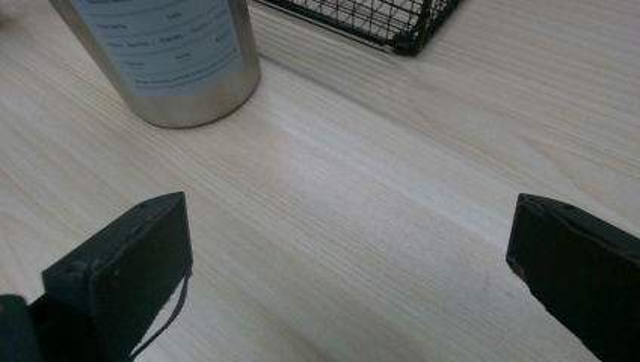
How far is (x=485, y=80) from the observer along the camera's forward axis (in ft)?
0.68

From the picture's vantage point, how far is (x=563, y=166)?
0.565ft

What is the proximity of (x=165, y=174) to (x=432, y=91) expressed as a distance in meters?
0.17

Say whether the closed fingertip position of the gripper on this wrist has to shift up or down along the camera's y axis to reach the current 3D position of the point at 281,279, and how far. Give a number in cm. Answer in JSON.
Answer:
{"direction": "down", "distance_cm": 3.8}

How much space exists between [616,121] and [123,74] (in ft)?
0.88

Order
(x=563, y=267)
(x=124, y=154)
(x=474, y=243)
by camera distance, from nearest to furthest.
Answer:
(x=563, y=267)
(x=474, y=243)
(x=124, y=154)

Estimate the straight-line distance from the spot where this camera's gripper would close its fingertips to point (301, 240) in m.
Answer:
0.05

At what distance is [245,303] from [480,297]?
0.10 metres

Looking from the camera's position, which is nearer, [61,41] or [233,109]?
[233,109]

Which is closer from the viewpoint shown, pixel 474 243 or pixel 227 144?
pixel 474 243

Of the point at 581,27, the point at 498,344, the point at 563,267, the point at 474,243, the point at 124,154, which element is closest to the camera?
the point at 563,267

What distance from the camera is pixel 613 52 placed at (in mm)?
217

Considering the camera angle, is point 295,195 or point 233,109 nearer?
point 295,195

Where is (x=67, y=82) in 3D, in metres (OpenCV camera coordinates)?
(-0.170, -0.067, 0.220)

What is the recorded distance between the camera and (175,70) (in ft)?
0.53

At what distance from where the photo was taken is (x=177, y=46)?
0.500ft

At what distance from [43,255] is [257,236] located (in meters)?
0.10

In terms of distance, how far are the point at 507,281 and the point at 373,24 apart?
18.8 centimetres

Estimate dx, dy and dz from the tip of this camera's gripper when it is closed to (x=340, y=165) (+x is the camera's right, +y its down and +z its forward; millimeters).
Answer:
(2, -15, 65)

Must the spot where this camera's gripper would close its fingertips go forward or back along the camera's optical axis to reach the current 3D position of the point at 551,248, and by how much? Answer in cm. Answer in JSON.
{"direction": "back", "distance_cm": 3.9}

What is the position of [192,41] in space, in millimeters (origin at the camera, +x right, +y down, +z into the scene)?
(-60, -66, 155)

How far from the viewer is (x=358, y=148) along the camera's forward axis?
7.20 inches

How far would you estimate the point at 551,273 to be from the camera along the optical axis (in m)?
0.07

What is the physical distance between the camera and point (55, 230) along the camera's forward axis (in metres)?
0.16

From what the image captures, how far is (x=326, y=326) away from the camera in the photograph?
0.14 meters

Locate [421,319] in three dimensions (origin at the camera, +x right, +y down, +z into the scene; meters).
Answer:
(0.043, 0.058, 0.136)
